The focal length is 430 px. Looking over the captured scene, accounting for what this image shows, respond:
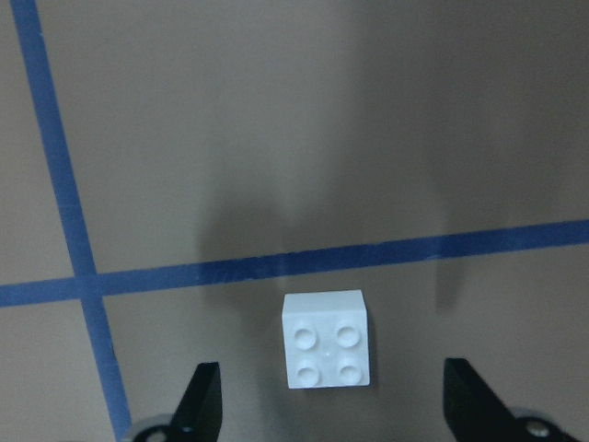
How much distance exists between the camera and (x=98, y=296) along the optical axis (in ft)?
0.588

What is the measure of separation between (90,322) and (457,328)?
155 mm

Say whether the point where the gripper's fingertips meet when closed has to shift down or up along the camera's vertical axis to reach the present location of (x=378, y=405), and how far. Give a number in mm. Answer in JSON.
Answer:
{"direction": "down", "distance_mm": 22}

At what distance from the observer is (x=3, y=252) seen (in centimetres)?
17.6

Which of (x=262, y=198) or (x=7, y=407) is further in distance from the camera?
(x=7, y=407)

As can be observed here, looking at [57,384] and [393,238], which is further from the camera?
[57,384]

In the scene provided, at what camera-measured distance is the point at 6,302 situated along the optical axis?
0.181 m

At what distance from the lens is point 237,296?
177 mm

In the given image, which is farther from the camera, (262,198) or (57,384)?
(57,384)

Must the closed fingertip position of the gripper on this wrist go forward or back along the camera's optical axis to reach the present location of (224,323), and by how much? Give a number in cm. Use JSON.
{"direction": "forward", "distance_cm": 1.9}

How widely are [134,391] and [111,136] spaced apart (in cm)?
11.1

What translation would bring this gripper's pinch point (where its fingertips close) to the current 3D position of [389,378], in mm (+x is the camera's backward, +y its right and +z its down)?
(-22, 27, 10)

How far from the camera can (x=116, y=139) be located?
16.5cm

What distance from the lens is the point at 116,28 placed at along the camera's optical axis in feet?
0.510

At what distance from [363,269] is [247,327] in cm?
5.5

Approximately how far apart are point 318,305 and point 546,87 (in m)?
0.115

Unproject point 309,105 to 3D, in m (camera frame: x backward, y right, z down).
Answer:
(-0.159, 0.004, -0.043)

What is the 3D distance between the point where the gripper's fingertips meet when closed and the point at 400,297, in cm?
4.2

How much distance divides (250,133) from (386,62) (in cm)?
5.6

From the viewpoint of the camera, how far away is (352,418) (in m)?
0.187

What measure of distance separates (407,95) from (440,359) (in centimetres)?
10.9

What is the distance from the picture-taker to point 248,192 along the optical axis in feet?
0.549

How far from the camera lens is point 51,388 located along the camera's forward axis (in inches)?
7.47

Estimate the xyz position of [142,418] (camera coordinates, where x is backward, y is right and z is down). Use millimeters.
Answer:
(-191, -70, 89)

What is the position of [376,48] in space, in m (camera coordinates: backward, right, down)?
(-0.154, 0.028, -0.062)
